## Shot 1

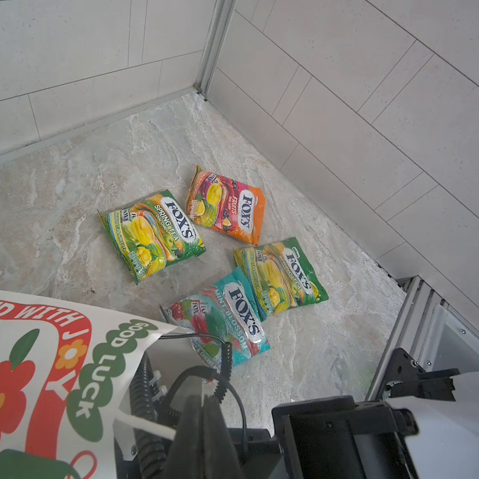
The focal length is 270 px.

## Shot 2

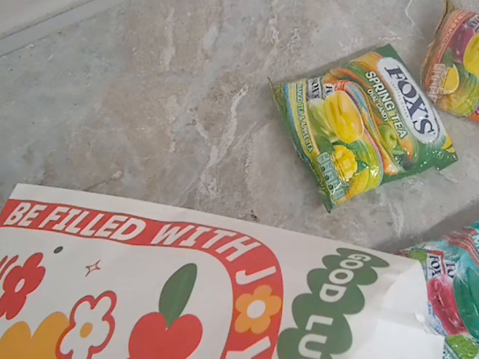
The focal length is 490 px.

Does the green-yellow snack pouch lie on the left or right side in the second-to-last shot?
left
